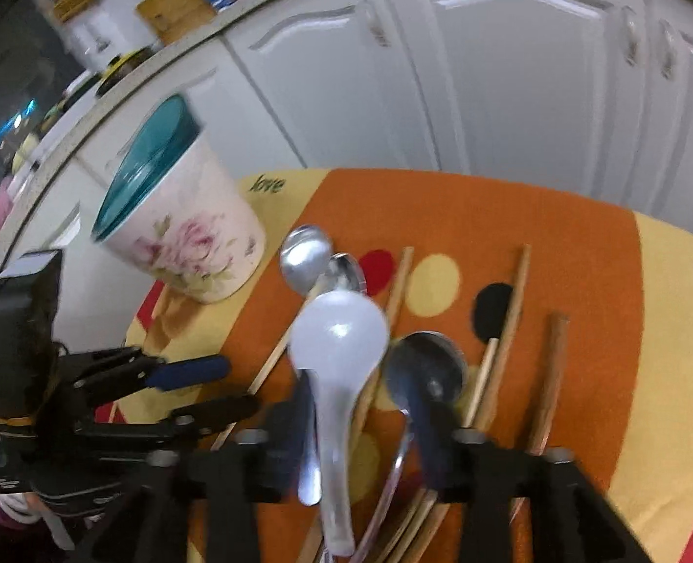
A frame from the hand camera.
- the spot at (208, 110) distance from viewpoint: 610 millimetres.
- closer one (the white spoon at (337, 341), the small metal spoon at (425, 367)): The small metal spoon.
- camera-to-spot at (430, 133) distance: 601 millimetres.
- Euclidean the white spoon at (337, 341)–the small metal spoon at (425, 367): 53 millimetres.
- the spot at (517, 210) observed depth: 174 millimetres.
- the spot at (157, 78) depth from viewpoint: 465 millimetres.
